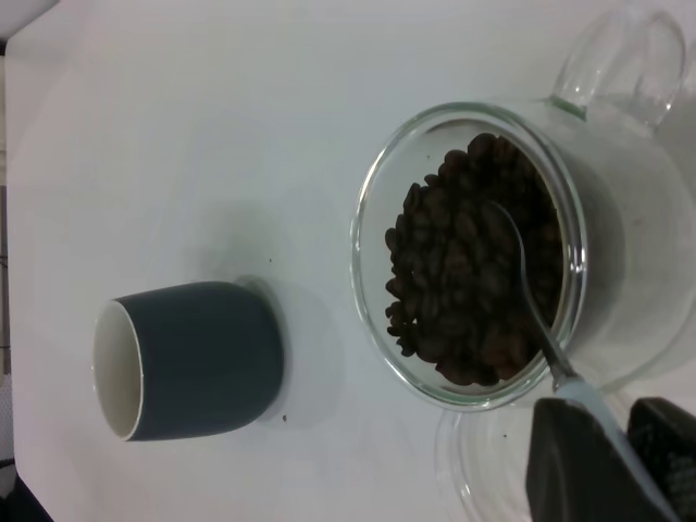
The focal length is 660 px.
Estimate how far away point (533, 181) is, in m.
0.182
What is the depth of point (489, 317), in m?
0.188
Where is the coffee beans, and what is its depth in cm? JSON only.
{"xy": [468, 273], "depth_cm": 19.3}
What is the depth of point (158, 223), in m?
0.525
